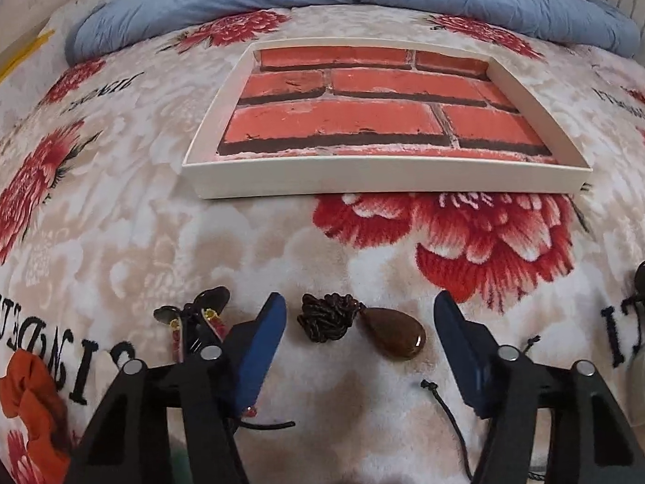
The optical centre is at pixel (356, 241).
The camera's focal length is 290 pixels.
1. Where would the brown teardrop pendant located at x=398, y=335 be in the camera's coordinate system (x right, y down, z forward)? Give x, y, z in mm.
(21, 57, 141)
